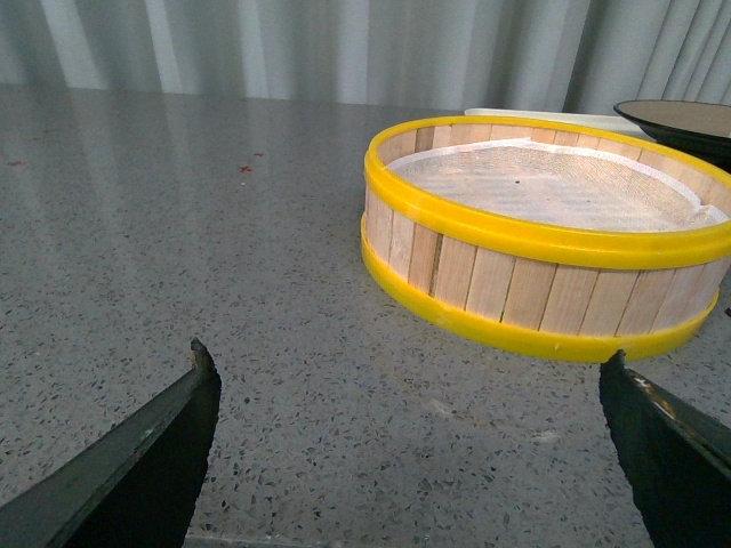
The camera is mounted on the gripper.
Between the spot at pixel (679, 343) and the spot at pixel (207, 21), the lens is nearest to the spot at pixel (679, 343).
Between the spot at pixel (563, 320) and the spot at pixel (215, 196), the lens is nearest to the spot at pixel (563, 320).
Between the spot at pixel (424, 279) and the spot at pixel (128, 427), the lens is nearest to the spot at pixel (128, 427).
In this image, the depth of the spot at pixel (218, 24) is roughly 69.4 cm.
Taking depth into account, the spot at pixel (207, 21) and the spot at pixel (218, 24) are 1.7 cm apart.
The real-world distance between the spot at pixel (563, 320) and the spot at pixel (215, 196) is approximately 28.4 cm.
